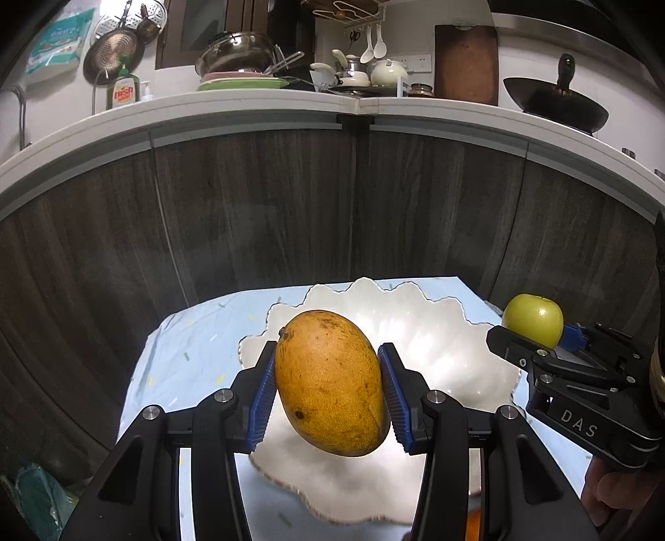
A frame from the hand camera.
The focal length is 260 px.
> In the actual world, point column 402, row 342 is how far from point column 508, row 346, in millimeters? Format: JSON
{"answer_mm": 194}
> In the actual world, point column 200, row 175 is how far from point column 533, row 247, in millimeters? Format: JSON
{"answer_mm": 579}
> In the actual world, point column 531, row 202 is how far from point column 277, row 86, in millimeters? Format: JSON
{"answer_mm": 735}
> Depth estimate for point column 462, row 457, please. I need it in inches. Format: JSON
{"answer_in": 1.8}
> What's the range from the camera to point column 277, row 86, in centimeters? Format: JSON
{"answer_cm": 59.6}
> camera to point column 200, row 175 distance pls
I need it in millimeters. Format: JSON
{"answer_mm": 347}
